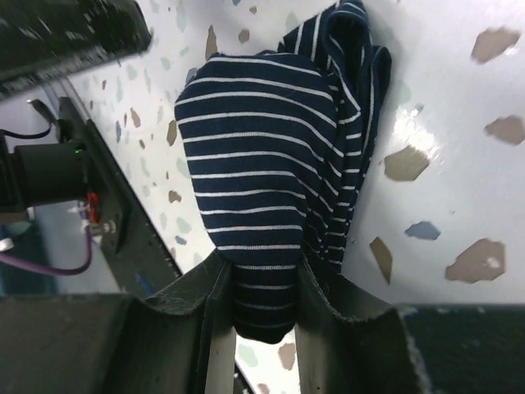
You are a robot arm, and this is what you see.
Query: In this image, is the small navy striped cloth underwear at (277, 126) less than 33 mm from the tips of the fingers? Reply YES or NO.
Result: NO
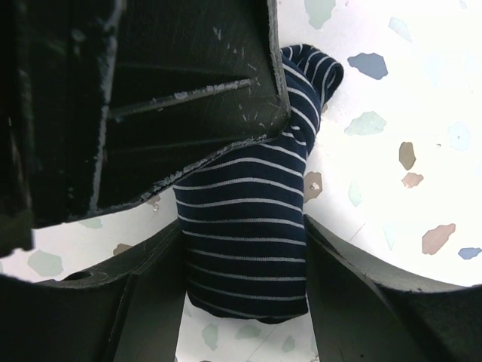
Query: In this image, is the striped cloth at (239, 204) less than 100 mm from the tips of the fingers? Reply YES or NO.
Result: YES
